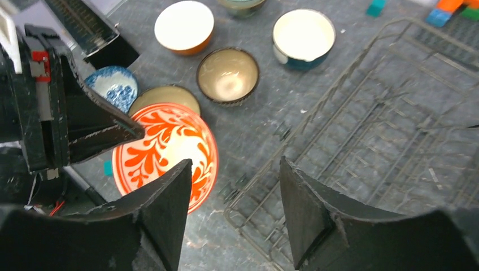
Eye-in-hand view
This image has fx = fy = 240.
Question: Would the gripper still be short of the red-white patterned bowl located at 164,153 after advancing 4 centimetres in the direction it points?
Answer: yes

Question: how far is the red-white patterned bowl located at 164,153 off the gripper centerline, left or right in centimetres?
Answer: 8.4 centimetres to the left

